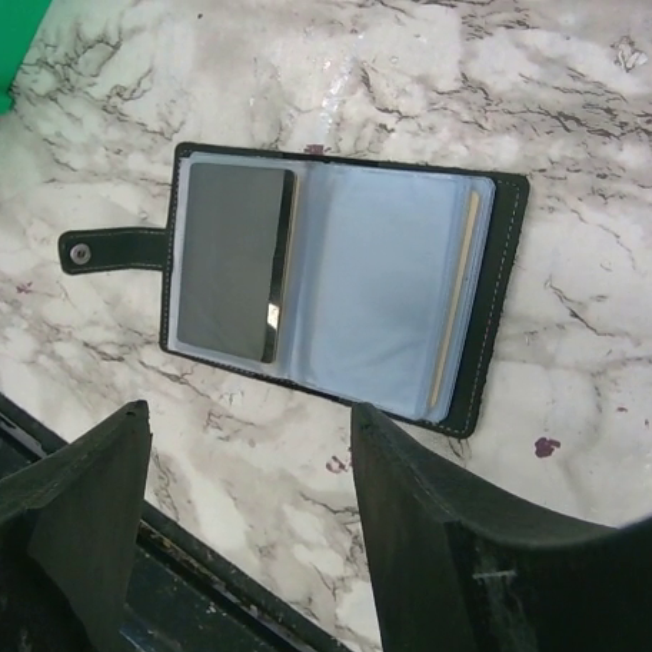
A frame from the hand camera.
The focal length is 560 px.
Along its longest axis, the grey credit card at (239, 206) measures 3.3 inches.
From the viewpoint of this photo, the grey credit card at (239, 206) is 9.8 inches away.
